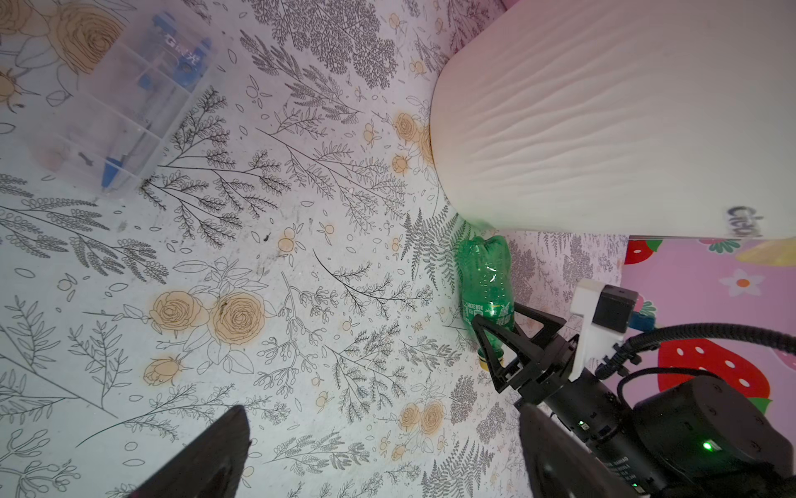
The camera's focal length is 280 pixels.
What's the lateral misalignment of the green bottle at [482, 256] relative to the jaws (inches)?
=> Just about 5 inches to the right.
Along the tool's pointing axis, how far past the tip is the green bottle (inches)?
=> 9 inches from the fingertips.
